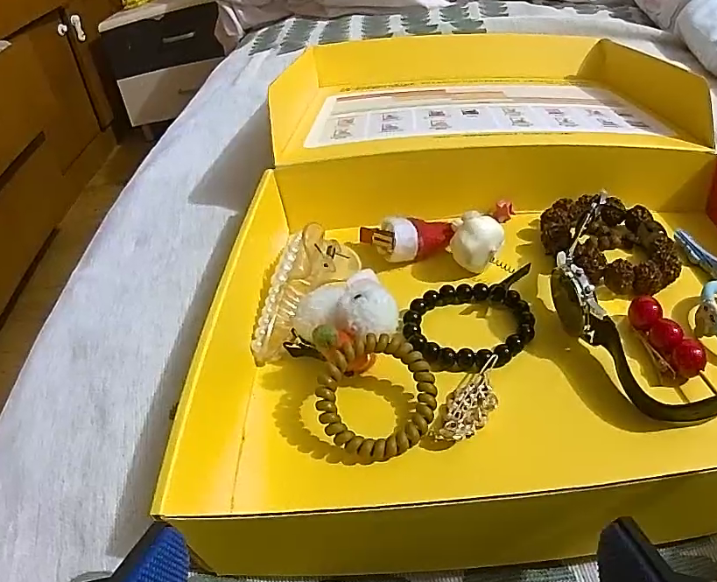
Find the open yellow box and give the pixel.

column 555, row 506

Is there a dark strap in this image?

Yes.

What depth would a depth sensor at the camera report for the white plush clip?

About 255 millimetres.

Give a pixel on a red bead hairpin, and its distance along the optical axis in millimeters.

column 666, row 333, 237 millimetres

